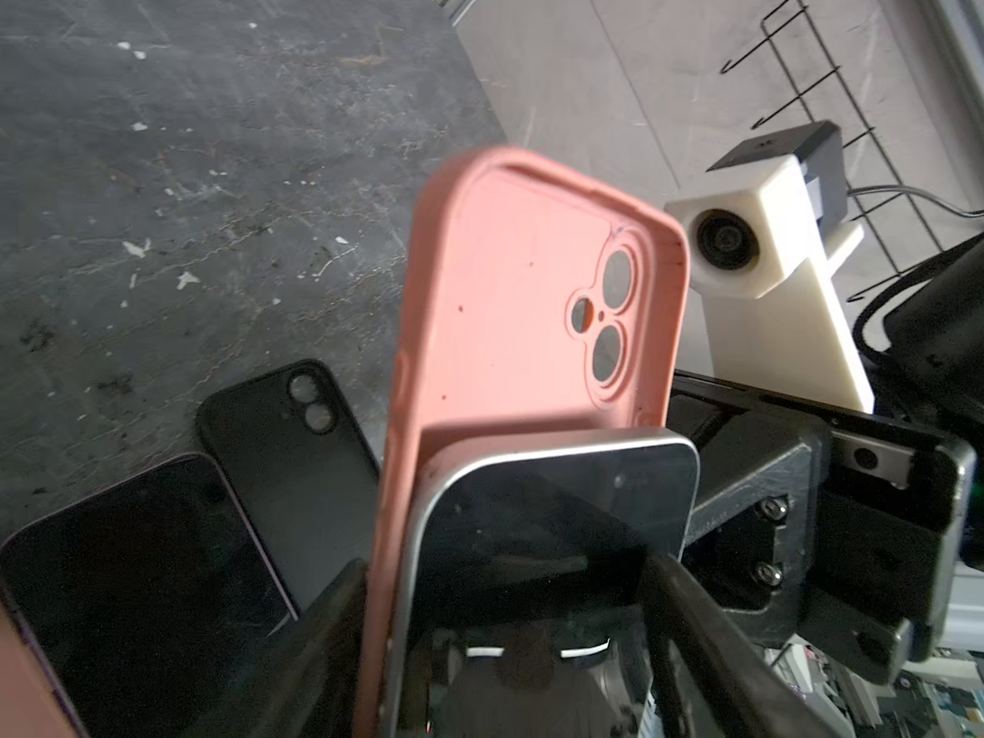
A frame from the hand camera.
**Does the phone case located at (515, 306) lie more than 1.3 in away from the gripper's fingertips in a direct line? Yes or no?**
yes

**How should the black case located at (290, 435) be displaced, using the camera's left/right, up/down and forward/back directions, so that it sits where the phone case located at (515, 306) is? Report lengths in inches.**
right 5.0, up 2.0, back 6.3

